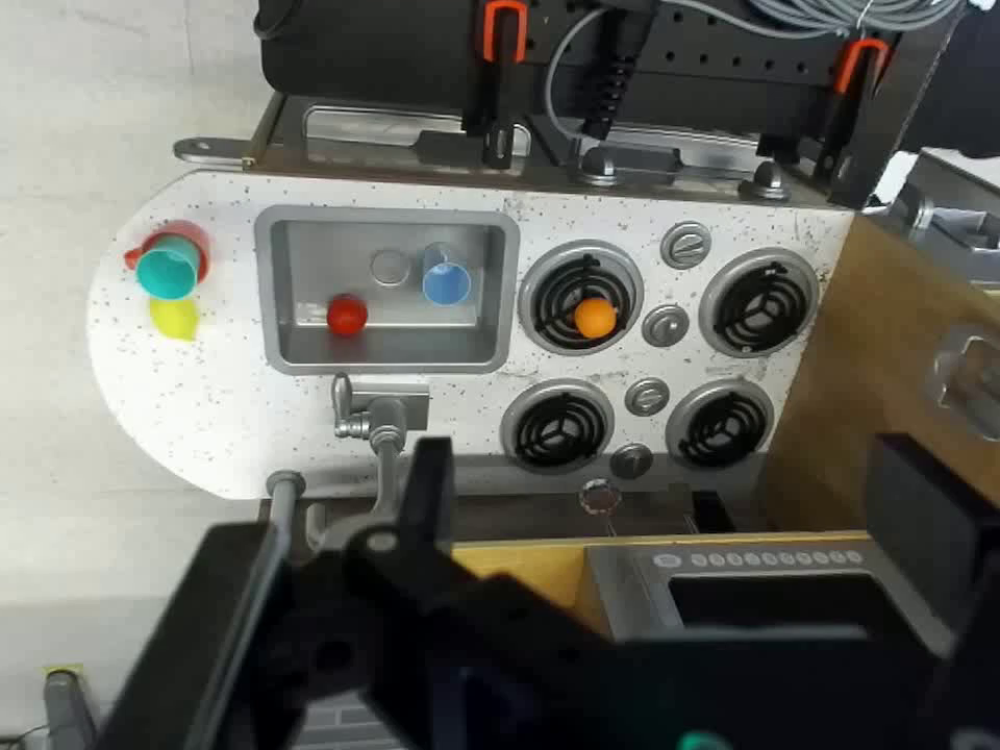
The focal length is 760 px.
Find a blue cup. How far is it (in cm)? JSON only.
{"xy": [170, 264], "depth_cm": 65.7}
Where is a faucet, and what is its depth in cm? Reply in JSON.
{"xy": [378, 425], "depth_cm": 75.5}
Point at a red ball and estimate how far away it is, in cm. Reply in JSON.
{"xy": [346, 316], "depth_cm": 80.2}
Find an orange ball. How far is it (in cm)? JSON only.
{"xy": [596, 314], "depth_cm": 75.9}
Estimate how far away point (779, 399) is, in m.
0.874
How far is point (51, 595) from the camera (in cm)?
161.7
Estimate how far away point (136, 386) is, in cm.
77.9
